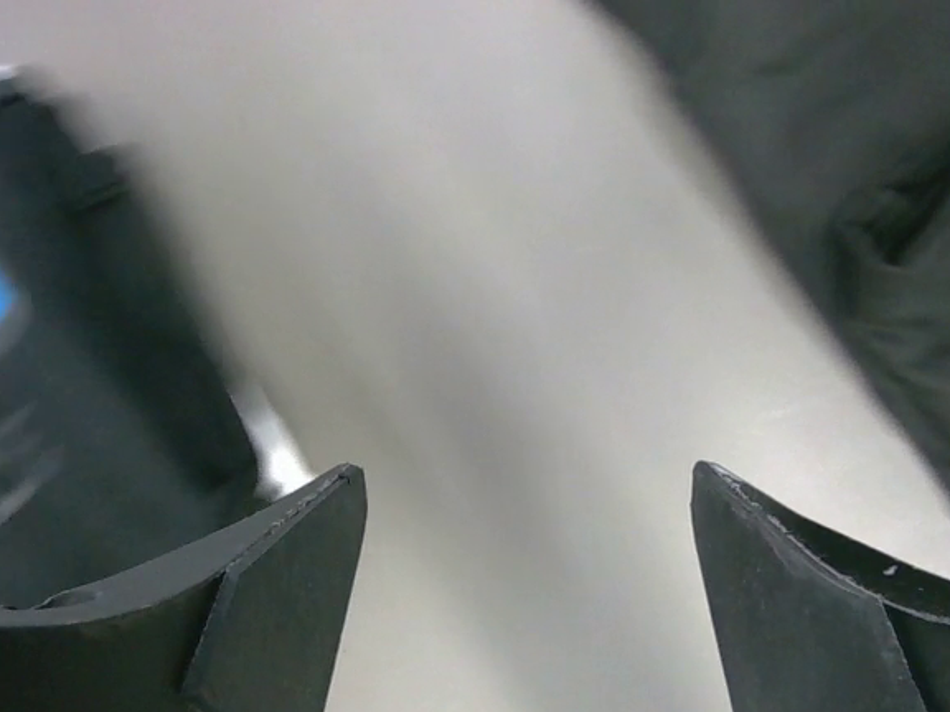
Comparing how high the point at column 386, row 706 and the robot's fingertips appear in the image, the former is lower.
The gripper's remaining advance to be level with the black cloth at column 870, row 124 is 13cm.
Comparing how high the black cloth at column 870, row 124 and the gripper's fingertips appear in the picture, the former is higher.
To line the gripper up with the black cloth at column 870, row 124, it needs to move 12cm to the right.
